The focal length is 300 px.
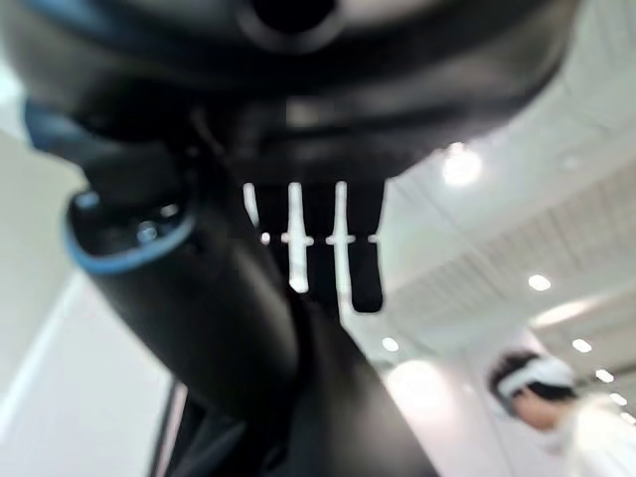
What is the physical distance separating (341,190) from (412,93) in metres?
0.056

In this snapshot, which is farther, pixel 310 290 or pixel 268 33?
pixel 310 290

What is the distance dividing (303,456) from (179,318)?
0.038 meters

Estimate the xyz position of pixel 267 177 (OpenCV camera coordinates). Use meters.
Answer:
(-0.012, -0.017, 0.073)

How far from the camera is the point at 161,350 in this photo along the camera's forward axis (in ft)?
0.202

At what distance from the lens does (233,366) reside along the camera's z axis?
66 millimetres

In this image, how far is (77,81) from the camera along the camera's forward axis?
0.146ft

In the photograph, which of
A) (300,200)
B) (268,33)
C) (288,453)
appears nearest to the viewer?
(268,33)

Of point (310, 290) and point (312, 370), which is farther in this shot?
point (310, 290)

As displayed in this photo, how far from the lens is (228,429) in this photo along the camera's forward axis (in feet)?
0.246

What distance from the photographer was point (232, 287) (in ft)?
0.193

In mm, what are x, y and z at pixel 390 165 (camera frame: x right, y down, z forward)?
(17, -19, 70)

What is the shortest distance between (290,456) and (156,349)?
0.119ft

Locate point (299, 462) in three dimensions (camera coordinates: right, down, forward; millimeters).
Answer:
(-3, 44, 61)

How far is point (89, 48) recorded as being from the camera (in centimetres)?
4.1

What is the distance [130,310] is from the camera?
0.056 m

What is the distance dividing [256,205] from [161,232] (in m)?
0.057

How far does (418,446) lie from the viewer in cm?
7.5

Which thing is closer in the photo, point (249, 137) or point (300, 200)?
point (249, 137)

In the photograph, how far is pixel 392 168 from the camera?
7.2 centimetres

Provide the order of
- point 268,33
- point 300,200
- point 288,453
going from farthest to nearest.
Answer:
point 300,200 > point 288,453 > point 268,33
